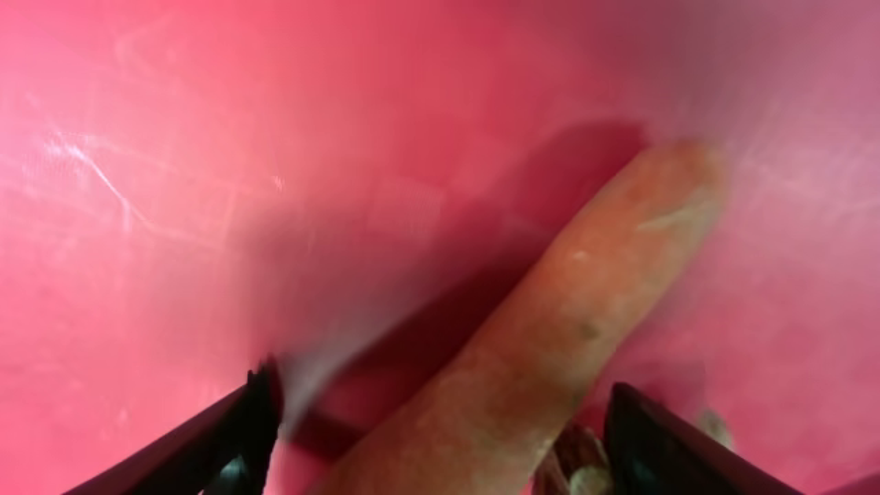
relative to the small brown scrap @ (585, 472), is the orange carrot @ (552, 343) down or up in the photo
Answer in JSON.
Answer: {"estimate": "up"}
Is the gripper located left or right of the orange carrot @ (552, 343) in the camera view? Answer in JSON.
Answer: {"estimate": "left"}
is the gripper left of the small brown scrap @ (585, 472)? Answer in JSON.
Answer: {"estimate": true}
